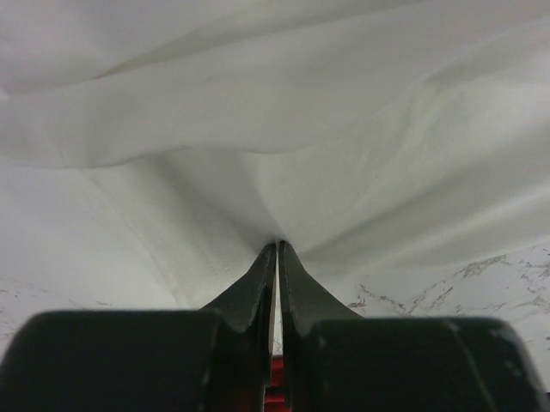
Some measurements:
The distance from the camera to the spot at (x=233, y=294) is 9.0 cm.
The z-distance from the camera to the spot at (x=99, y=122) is 10.1 cm.
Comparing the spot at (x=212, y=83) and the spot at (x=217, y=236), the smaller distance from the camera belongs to the spot at (x=212, y=83).
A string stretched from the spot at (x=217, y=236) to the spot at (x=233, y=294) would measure 5.5 cm.
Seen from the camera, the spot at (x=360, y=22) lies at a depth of 8.7 cm.
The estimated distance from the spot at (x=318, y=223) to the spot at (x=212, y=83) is 6.8 cm.
